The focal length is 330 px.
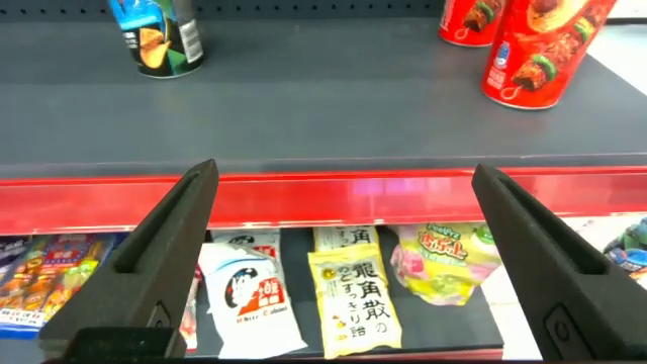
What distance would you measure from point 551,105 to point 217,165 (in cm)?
27.7

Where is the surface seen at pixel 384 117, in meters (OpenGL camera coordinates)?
(0.050, 0.058, -0.269)

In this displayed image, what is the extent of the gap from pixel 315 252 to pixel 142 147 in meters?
0.434

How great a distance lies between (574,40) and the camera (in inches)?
9.58

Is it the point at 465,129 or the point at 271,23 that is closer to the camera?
the point at 465,129

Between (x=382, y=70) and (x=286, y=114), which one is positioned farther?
(x=382, y=70)

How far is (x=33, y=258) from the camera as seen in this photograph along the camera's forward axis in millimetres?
590

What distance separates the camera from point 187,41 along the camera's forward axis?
1.000 feet

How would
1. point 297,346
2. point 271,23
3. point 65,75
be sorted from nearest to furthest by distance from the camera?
point 65,75
point 271,23
point 297,346

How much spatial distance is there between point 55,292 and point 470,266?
67.2 cm

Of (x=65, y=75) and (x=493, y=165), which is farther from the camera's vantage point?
(x=65, y=75)

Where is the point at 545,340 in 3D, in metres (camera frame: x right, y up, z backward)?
(0.060, -0.041, -0.089)

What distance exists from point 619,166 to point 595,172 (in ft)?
0.066

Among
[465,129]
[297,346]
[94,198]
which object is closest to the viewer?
[94,198]

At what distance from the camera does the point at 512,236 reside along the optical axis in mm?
106

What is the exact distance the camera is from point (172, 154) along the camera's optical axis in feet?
0.760

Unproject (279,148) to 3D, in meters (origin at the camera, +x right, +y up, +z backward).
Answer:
(-0.031, 0.029, -0.237)

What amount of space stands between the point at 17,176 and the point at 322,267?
45.6 cm

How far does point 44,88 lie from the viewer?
30.5cm

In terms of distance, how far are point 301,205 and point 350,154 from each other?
0.162 ft

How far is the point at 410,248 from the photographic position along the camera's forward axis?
556mm

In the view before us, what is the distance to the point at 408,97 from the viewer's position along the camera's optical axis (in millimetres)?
294

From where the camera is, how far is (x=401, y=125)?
260 millimetres
